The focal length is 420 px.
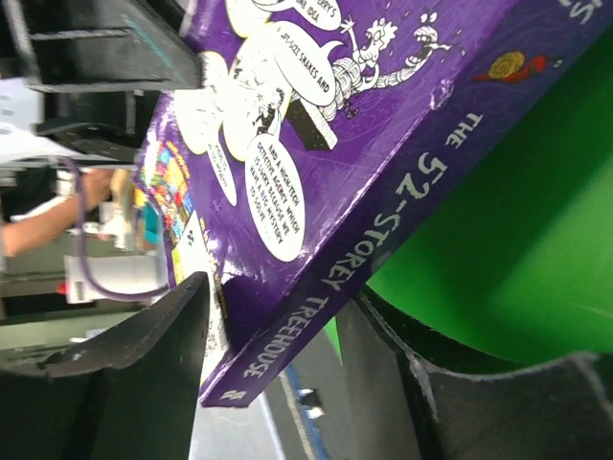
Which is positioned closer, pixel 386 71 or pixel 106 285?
pixel 386 71

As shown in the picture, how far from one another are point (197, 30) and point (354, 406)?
0.16 m

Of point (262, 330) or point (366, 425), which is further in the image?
point (262, 330)

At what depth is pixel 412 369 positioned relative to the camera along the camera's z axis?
0.07 m

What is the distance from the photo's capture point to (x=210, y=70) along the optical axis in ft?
0.56

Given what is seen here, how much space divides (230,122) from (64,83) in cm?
9.7

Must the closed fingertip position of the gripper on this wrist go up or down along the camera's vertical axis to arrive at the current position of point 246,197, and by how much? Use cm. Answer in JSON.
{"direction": "up", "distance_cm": 2.8}

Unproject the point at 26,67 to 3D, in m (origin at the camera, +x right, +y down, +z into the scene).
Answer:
(-0.130, -0.076, 0.182)

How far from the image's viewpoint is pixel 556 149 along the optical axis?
109 millimetres

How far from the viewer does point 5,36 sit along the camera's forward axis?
18.0cm

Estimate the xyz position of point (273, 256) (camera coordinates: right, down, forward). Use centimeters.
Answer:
(-1.0, 0.8, 11.8)

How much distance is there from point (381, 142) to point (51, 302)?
6.68 metres

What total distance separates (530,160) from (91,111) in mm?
357

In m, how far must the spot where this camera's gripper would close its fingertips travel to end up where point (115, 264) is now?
0.71

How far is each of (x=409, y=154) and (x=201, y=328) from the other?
0.255ft

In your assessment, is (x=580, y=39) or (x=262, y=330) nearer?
(x=580, y=39)

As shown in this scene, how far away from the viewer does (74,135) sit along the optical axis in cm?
36.1

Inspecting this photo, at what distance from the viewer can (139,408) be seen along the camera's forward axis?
68 mm

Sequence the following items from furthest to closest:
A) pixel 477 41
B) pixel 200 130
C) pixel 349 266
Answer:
1. pixel 200 130
2. pixel 349 266
3. pixel 477 41

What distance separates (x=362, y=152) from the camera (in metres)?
0.10

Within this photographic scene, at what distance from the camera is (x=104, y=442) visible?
0.06 m

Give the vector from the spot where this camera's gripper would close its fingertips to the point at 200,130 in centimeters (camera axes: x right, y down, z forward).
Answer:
(-3.2, -5.9, 2.3)

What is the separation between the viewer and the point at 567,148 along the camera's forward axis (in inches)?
4.20

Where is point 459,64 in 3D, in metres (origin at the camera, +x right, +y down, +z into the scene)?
(0.028, -0.031, 0.079)

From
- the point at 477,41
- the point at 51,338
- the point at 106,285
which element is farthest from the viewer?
the point at 51,338

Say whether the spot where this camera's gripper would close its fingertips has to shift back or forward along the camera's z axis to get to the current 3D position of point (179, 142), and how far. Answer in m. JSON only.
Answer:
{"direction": "forward", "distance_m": 0.038}

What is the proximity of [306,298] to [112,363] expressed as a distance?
5.6cm
